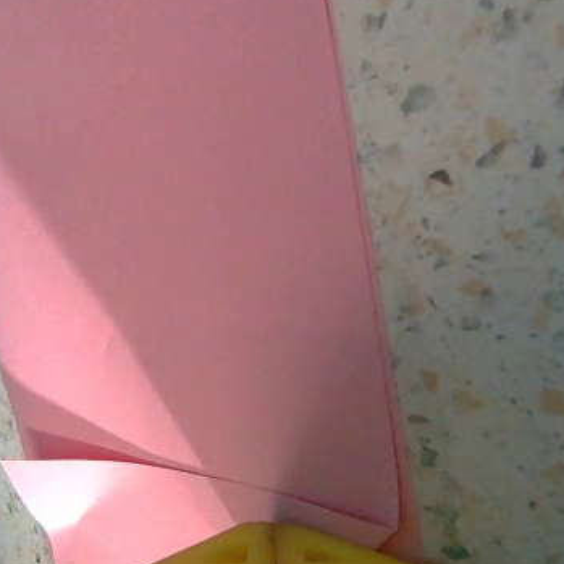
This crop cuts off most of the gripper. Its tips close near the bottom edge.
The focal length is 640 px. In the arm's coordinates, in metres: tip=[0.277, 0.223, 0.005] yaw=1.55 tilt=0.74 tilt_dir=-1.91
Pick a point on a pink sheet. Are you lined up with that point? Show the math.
Pink sheet: pixel (133, 88)
Spot straight below the gripper: (283, 552)
Error right in the picture: about -0.024 m
Error up in the picture: about 0.067 m
Picture right, in the arm's axes = (cos(yaw), sin(yaw)) = (cos(1.55), sin(1.55)) = (0.021, 1.000)
Picture up, in the arm's axes = (-sin(yaw), cos(yaw)) = (-1.000, 0.021)
Move = error right * picture right + error up * picture up = -0.024 * (0.021, 1.000) + 0.067 * (-1.000, 0.021) = (-0.068, -0.023) m
New position = tip + move = (0.277, 0.223) + (-0.068, -0.023) = (0.209, 0.200) m
Distance to move = sqrt((-0.068)^2 + (-0.023)^2) = 0.072 m
Lined up (within 0.02 m)? 0.072 >= 0.02, so no
